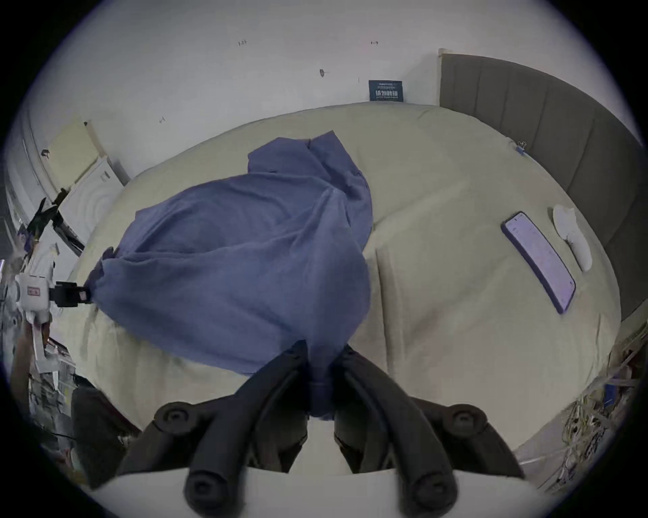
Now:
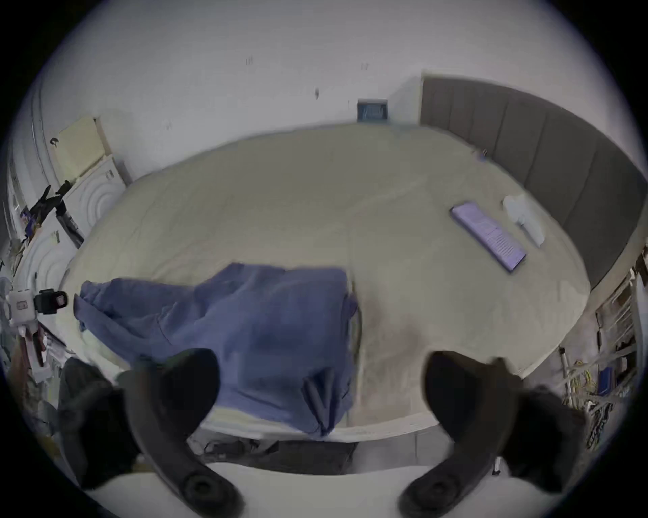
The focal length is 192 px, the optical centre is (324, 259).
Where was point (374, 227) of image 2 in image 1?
[421, 257]
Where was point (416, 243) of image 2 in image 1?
[473, 282]
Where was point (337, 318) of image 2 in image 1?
moved
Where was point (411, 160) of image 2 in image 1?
[444, 151]
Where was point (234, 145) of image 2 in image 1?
[233, 134]
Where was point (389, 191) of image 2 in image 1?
[430, 196]
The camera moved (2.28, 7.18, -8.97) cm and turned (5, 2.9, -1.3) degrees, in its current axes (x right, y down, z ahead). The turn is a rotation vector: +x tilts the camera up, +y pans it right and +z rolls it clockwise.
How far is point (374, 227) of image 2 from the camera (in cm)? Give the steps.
Same point in image 1: (421, 257)
Lens distortion: too large to triangulate
Depth by eye ≈ 30.6 cm
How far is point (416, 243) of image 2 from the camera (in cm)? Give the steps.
Same point in image 1: (473, 282)
Lens distortion: too large to triangulate
Depth by eye ≈ 27.6 cm
